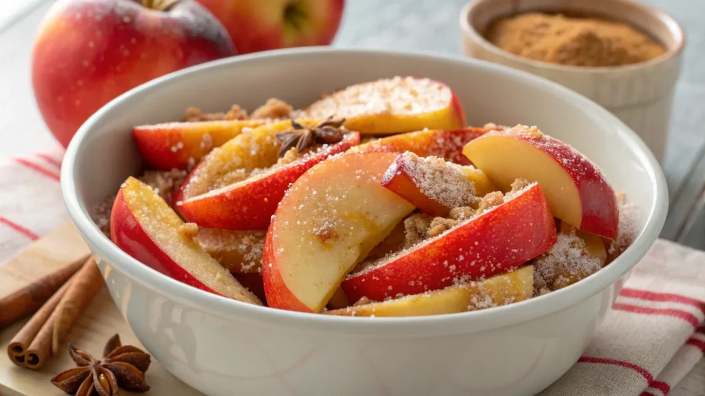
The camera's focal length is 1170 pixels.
### How long would the bowl rim @ (361,322) be if I held it up to a ruler? Give it in inches. Return JSON.
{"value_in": 6.6}

### How far does the camera sit from the apple slice @ (463,251)? Give it in inches. Return JSON.
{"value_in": 13.3}

### In terms of distance to the camera, which is greater: the bowl rim @ (361,322) or the cinnamon stick @ (64,315)? Return JSON.
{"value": "cinnamon stick"}

